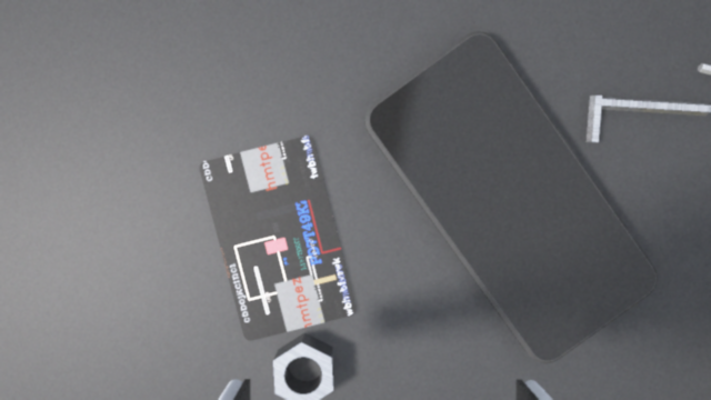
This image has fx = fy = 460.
The camera sees the point at (546, 143) at a depth of 0.205 meters.
The hex key at (638, 107) and the nut at (297, 386) are 0.200 meters apart.
The range from the camera to the hex key at (638, 107) is 0.208 meters.
Along the camera's viewing axis, the nut at (297, 386) is 0.210 meters out.
Measured in 3D, the distance from the card at (278, 238) to the point at (672, 280) is 0.186 meters.
The distance from the point at (336, 389) to the point at (66, 307) is 0.131 meters.
